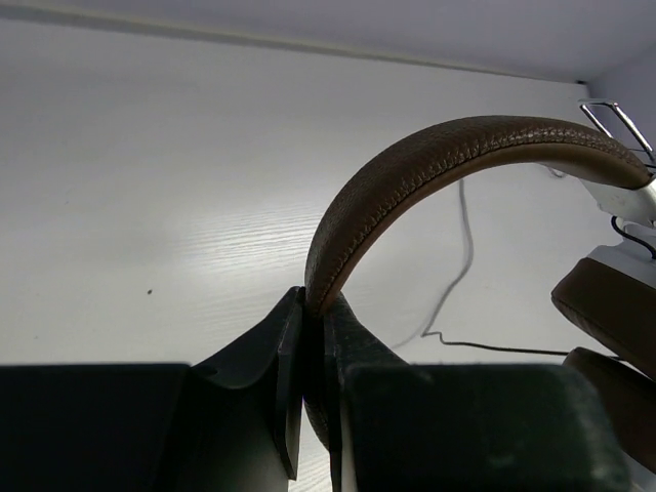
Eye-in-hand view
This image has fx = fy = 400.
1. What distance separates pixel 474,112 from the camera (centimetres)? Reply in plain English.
Measured from the camera, pixel 474,112 is 63.9 cm away.
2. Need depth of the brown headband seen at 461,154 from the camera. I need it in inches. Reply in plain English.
The estimated depth of the brown headband seen at 461,154 from the camera is 4.3 in.
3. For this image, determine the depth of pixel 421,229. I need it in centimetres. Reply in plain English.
The distance from the camera to pixel 421,229 is 55.1 cm.
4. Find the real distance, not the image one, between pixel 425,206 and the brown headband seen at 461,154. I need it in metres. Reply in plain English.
distance from pixel 425,206 to the brown headband seen at 461,154 is roughly 0.463 m
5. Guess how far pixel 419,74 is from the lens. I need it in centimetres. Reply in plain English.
The distance from the camera to pixel 419,74 is 60.3 cm.
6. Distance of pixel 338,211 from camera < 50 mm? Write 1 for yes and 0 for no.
0
